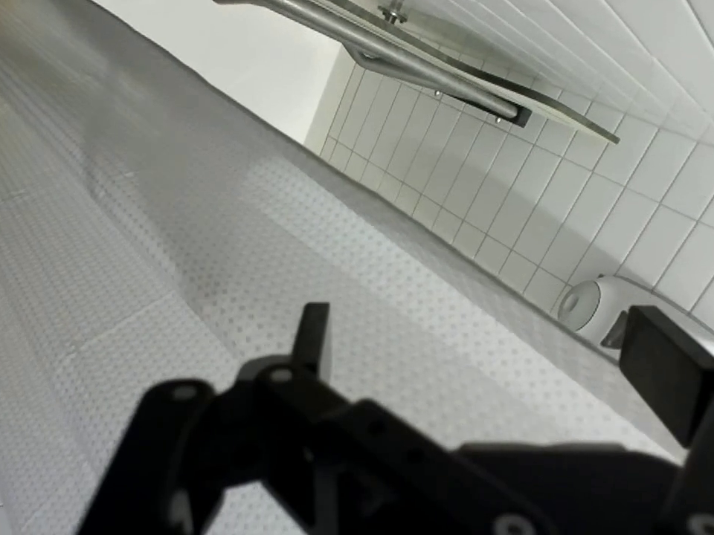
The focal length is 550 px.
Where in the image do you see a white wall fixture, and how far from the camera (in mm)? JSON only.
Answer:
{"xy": [615, 305], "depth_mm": 1025}

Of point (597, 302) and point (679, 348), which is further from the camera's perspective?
point (597, 302)

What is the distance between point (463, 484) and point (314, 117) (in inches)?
66.55

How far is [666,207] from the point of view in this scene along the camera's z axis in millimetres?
978

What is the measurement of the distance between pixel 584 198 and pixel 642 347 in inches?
40.64

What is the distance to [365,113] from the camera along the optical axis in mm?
1529

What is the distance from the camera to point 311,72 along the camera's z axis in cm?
156.3

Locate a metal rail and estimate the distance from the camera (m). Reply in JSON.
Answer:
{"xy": [422, 67], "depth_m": 0.893}

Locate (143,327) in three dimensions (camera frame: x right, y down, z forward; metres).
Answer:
(-0.185, 0.052, 0.480)

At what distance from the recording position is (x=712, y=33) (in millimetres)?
386

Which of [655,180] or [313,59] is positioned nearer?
[655,180]

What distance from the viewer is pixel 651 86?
0.67 metres

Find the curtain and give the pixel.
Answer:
(146,208)

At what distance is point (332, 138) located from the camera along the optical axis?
1.65 m

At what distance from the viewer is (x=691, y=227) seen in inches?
37.42

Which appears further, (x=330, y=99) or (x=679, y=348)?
(x=330, y=99)

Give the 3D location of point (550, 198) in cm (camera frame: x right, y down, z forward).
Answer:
(41.2, -14.7, 114.9)

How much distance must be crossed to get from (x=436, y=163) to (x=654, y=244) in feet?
1.82

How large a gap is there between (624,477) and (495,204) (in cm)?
120.9

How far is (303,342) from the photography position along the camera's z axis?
131mm
